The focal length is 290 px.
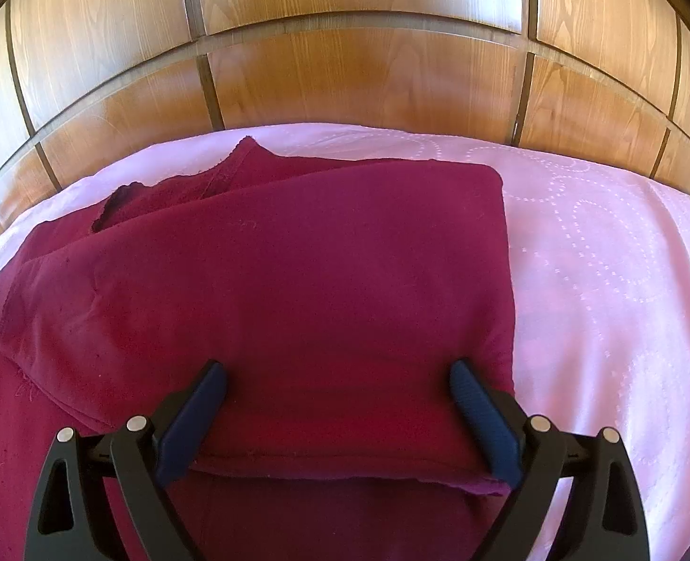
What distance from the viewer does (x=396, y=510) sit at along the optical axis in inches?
2.91

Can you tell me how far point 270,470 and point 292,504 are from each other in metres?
0.015

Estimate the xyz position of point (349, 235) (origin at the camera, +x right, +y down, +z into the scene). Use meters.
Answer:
(0.002, -0.019, 0.124)

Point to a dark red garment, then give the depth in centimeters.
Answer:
(289,291), 11.9 centimeters

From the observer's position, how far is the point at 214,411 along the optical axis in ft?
0.292

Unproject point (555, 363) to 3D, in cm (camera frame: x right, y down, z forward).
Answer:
(9.8, 3.8, 10.6)

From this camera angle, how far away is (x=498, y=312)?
0.110m

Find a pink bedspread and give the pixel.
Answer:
[621, 300]

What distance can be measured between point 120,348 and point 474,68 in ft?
1.357

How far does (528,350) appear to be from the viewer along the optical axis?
0.369 feet

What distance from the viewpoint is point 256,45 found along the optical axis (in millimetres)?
242

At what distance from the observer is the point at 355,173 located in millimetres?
141

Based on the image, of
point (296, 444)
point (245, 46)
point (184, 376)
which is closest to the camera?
point (296, 444)

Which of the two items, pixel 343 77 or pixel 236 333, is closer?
pixel 236 333

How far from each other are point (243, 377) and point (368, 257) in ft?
0.230

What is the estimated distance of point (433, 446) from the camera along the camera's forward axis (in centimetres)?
8.1

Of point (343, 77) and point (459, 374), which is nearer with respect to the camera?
point (459, 374)

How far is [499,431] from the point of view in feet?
0.216

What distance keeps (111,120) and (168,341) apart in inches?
16.47
